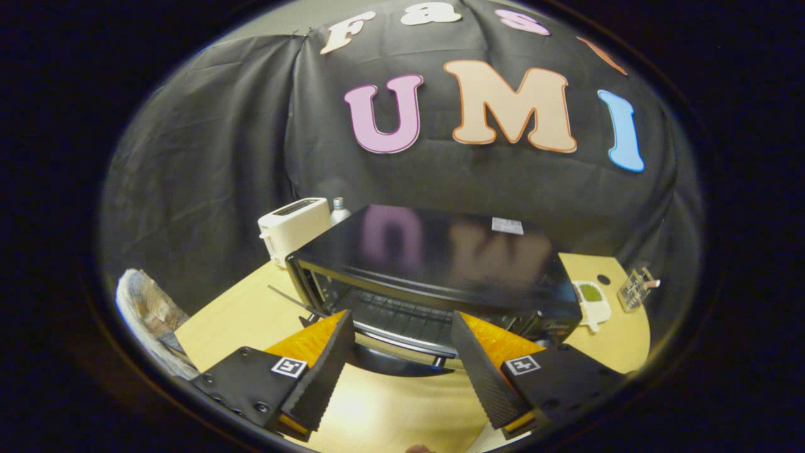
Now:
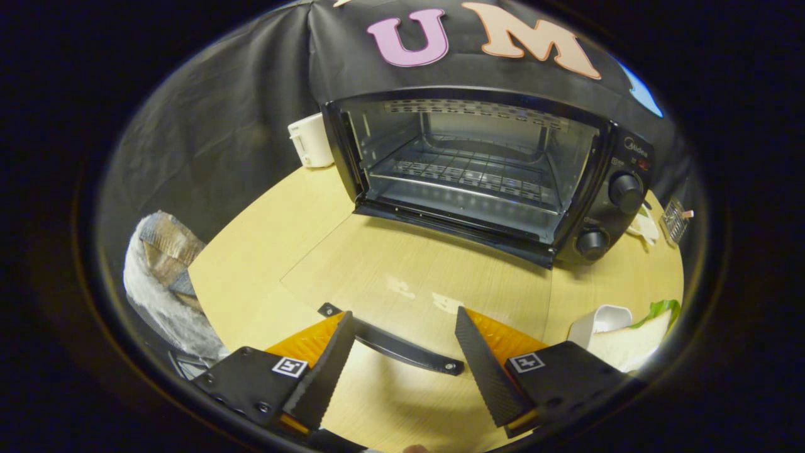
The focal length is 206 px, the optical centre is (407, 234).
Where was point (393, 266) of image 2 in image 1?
[357, 385]
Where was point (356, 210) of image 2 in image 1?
hidden
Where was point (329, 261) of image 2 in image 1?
hidden
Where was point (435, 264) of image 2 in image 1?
[390, 386]
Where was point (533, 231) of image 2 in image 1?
hidden
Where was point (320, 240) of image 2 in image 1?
hidden
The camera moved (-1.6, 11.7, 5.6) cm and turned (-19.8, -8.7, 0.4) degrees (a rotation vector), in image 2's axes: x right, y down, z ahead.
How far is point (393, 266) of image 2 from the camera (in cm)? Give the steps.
Same point in image 1: (357, 385)
Lens distortion: too large to triangulate
Estimated depth ≈ 23.1 cm
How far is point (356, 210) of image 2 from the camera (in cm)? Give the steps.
Same point in image 1: hidden, so can't triangulate
Estimated depth ≈ 25.4 cm
